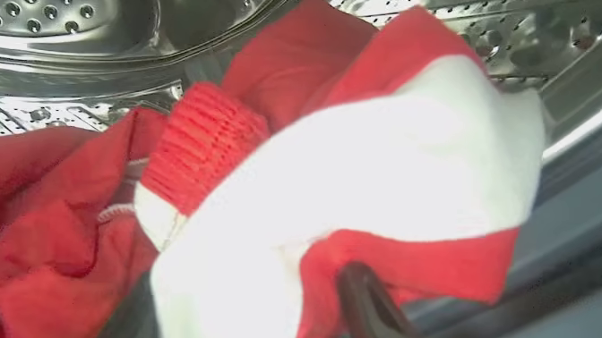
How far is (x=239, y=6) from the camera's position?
331mm

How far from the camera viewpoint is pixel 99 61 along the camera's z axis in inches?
12.29

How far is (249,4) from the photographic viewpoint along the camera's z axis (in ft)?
1.086

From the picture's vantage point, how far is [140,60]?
12.68 inches

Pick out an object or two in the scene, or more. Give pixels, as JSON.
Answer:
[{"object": "red-and-white clothes", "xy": [311, 190]}]

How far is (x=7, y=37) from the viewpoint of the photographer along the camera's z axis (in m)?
0.284
